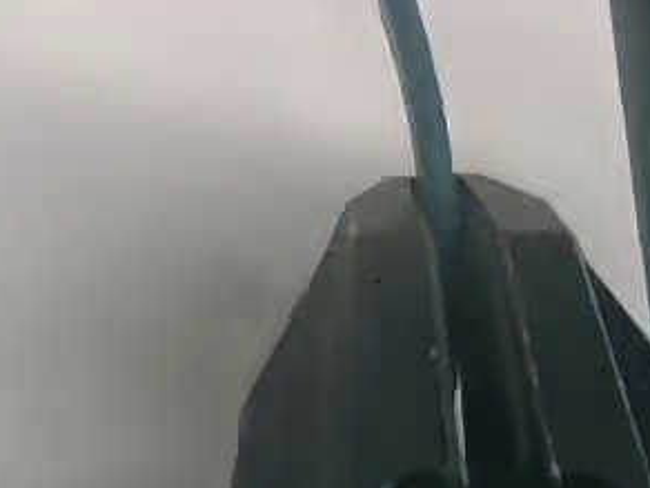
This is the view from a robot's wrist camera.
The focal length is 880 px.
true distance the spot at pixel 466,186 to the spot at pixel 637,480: 0.03 m.
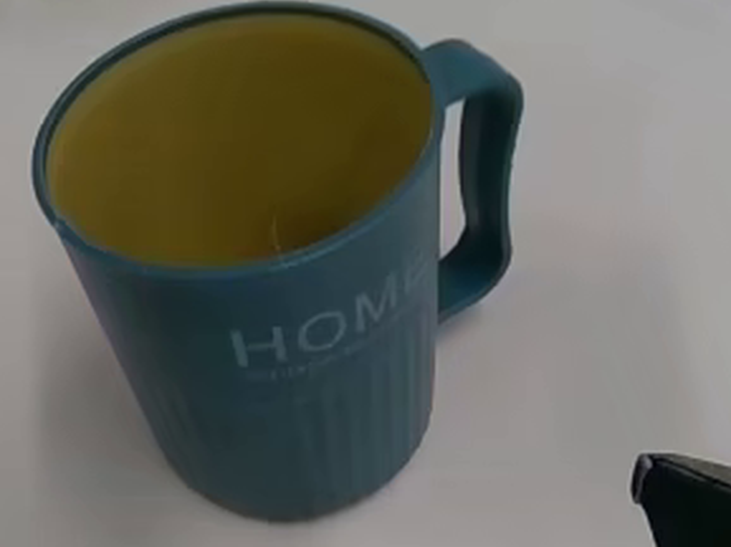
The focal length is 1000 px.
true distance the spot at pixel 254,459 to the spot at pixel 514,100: 0.10 m.
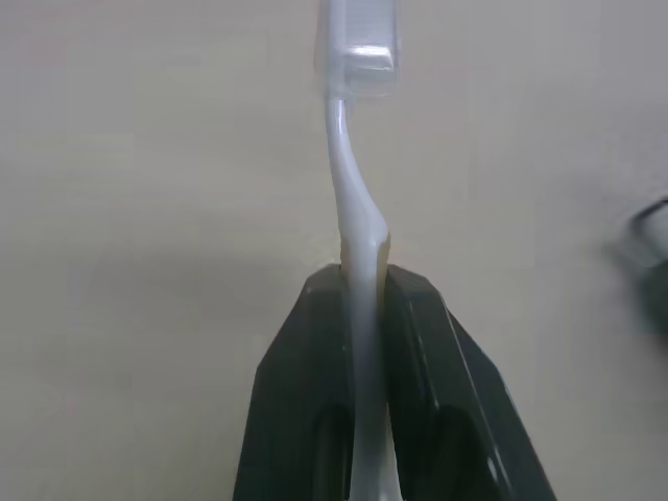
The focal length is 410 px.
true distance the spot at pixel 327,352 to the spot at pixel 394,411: 0.02 m.
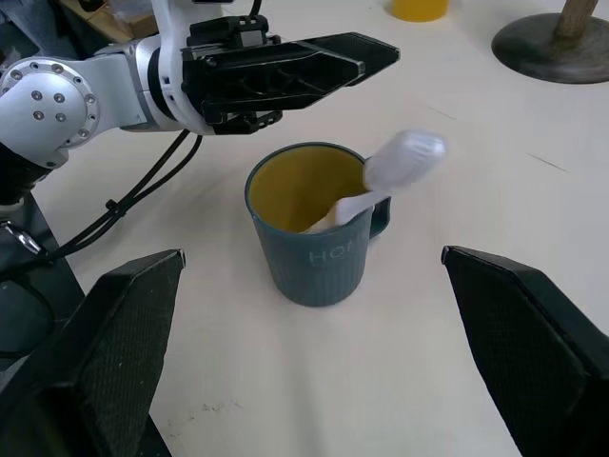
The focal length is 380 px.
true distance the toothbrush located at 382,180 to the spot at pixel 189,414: 0.19 m.
